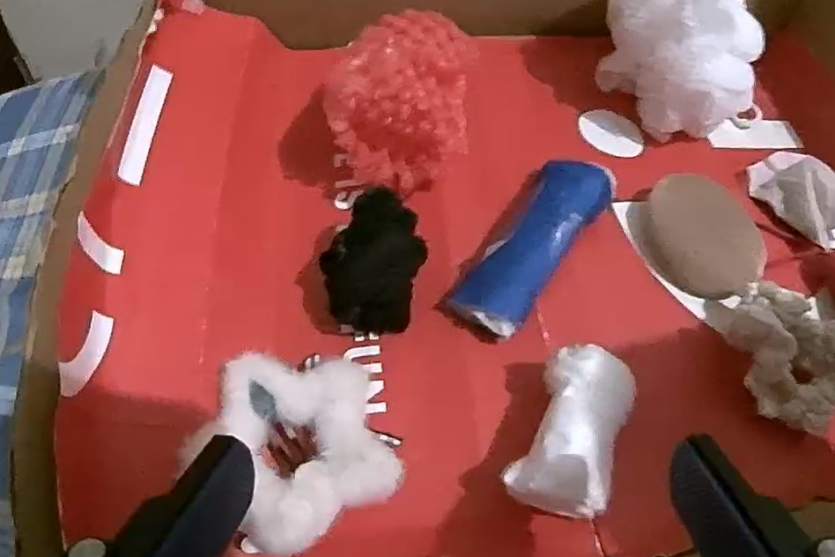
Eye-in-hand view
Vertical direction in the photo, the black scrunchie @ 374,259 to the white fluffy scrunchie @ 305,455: down.
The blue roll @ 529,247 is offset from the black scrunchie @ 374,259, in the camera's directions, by 1.9 in right, 0.2 in up and 0.7 in forward.
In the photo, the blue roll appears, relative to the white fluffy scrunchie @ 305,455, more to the right.
